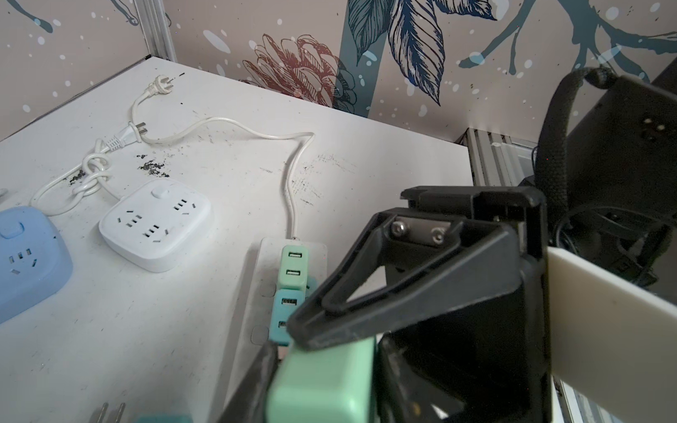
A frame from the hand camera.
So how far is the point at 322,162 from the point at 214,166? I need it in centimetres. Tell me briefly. I get 17.2 cm.
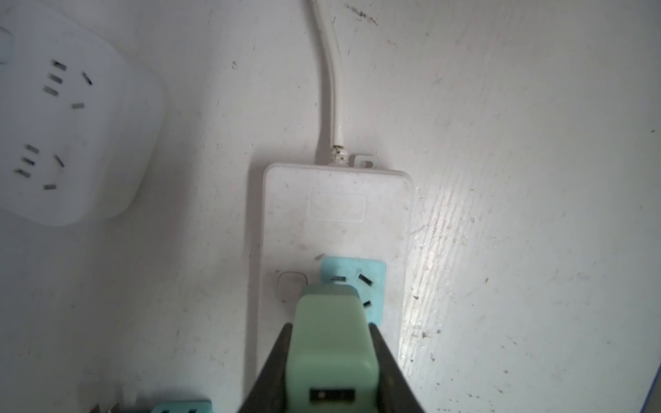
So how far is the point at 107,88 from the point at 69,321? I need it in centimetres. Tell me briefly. I get 15.1 cm.
